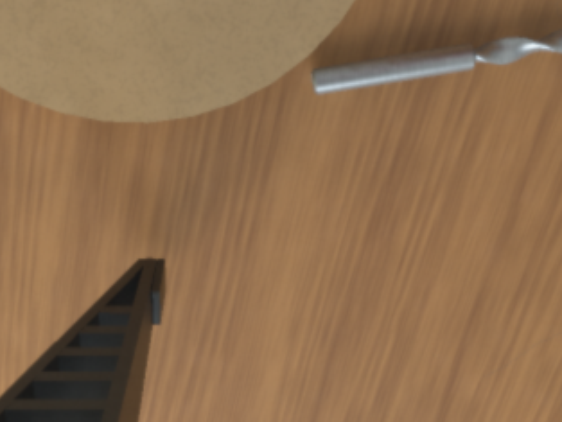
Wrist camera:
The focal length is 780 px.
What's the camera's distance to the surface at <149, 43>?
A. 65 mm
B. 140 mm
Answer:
B. 140 mm
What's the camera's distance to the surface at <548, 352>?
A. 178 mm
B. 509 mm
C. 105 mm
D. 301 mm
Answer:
A. 178 mm
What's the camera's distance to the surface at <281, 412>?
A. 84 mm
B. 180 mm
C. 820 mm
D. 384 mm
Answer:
B. 180 mm
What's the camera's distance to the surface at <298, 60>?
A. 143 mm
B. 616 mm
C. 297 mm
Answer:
A. 143 mm
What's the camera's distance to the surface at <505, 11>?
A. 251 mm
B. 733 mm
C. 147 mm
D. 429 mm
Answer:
C. 147 mm
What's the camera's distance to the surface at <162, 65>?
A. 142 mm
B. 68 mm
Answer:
A. 142 mm
